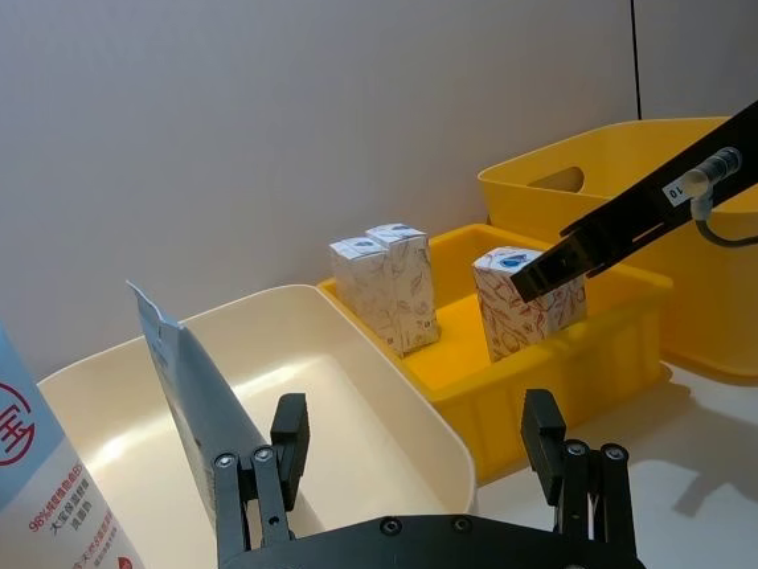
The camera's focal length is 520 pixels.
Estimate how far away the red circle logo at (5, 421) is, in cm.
22.8
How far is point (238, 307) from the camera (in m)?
0.463
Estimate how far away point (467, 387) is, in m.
0.272
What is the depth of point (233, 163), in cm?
43.2
